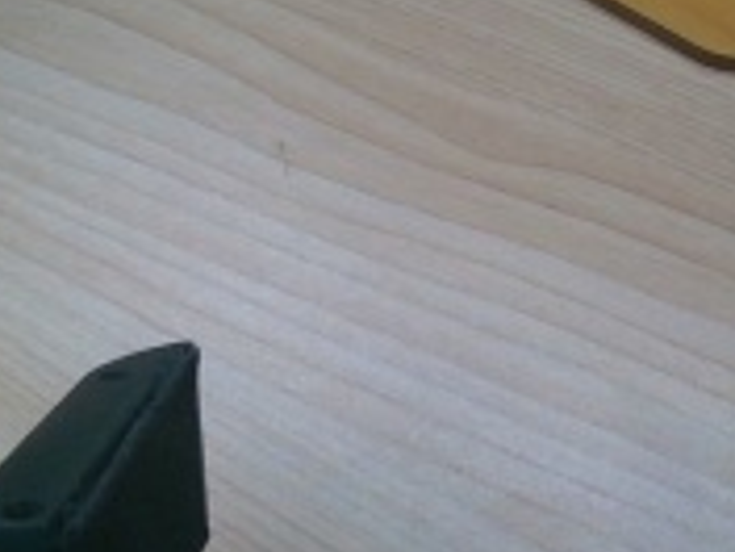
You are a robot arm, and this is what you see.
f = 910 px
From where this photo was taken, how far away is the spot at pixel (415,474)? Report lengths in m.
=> approx. 0.144 metres
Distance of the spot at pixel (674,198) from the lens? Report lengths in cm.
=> approx. 17.9 centimetres
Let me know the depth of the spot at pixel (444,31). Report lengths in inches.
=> approx. 8.4 inches
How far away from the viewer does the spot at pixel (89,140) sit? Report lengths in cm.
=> approx. 19.1 centimetres
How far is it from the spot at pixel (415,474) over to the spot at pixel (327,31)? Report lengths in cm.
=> approx. 11.2 centimetres
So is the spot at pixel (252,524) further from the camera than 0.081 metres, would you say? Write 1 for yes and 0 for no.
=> 1
